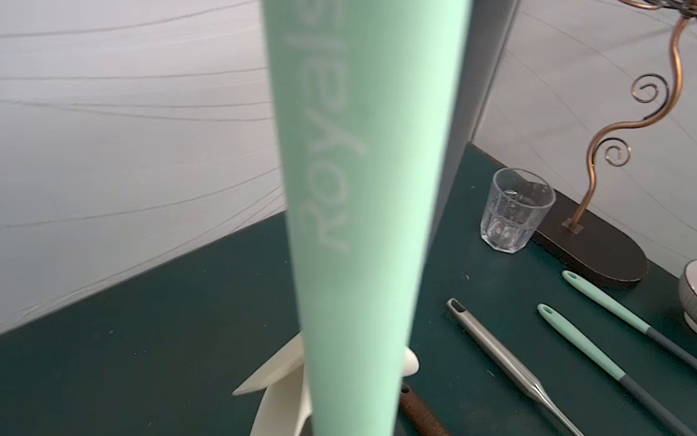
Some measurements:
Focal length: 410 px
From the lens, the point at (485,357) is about 46.8 cm away.
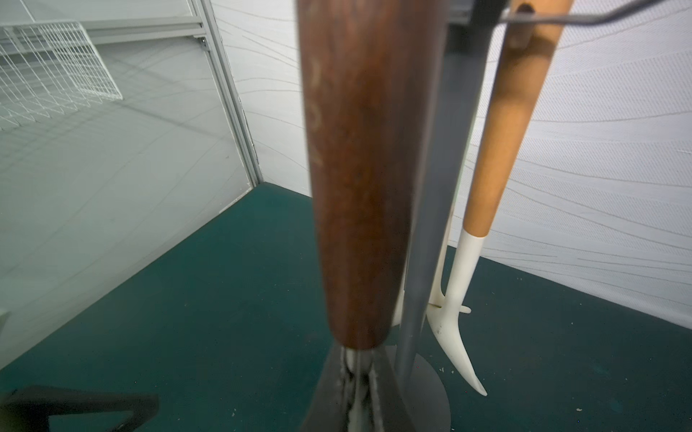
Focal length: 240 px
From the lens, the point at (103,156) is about 45.0 cm away.
